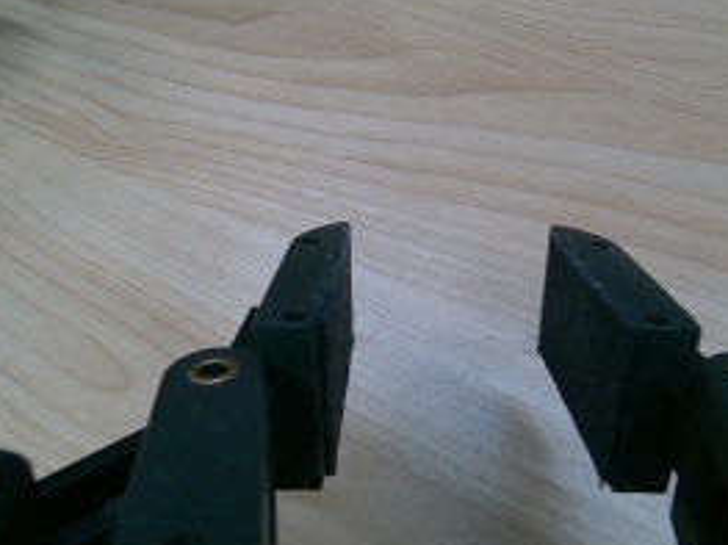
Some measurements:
The scene depth at the spot at pixel <17, 297> is 15.1 cm.
The depth of the spot at pixel <161, 4> is 22.0 cm.
Seen from the camera, the spot at pixel <380, 496> lies at a depth of 11.7 cm.
Measured from the camera, the spot at pixel <519, 504> is 11.3 cm away.
The scene depth at the spot at pixel <499, 358> is 13.0 cm.
